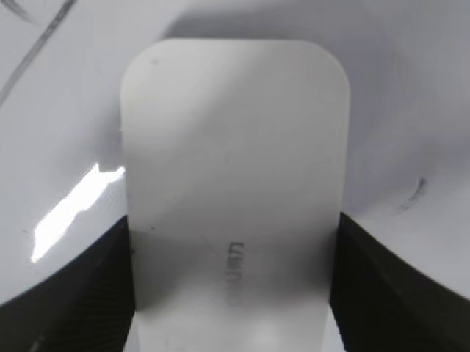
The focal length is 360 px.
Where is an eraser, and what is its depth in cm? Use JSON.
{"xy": [235, 132], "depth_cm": 10.0}
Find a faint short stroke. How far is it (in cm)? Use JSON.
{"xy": [417, 193], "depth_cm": 14.6}
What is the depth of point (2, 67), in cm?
13.0
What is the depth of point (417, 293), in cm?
7.3
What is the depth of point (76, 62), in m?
0.131
